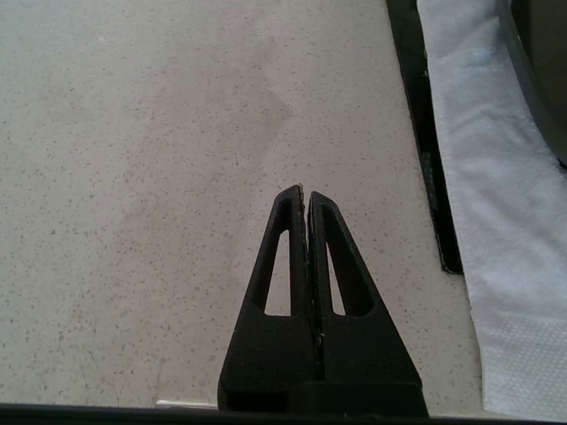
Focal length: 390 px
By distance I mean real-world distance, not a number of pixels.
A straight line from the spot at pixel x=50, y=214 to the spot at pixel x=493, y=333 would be 40 centimetres long.
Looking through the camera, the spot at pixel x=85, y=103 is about 44 centimetres away.
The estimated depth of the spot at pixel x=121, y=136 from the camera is 41 centimetres.
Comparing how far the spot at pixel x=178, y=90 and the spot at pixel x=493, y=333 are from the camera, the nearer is the spot at pixel x=493, y=333.
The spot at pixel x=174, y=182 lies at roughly 37 centimetres from the camera.
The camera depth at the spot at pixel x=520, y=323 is 30 centimetres.
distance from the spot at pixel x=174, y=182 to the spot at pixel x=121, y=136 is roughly 9 centimetres
